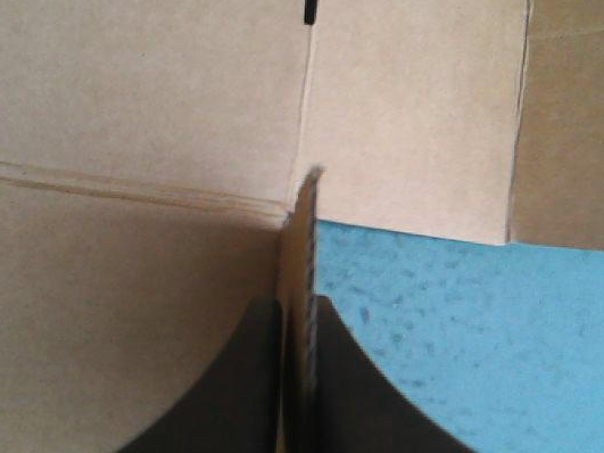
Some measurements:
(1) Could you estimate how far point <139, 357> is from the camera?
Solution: 18.0 cm.
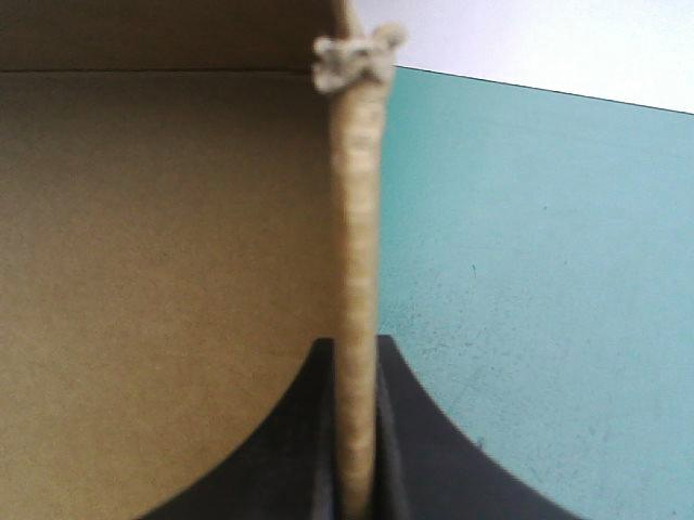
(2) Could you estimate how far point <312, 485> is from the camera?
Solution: 6.6 cm.
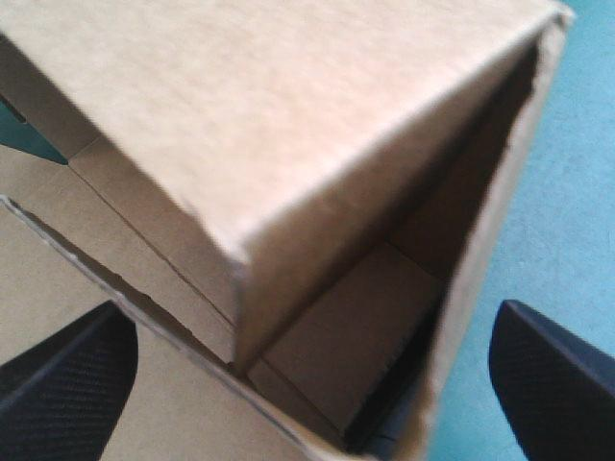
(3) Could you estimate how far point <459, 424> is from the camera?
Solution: 23.2 cm.
